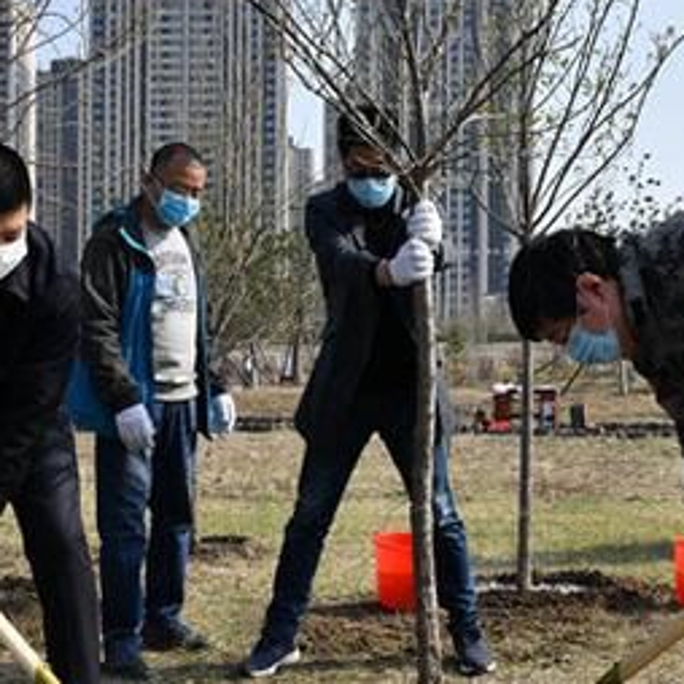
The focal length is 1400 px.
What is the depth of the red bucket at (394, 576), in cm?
601.6
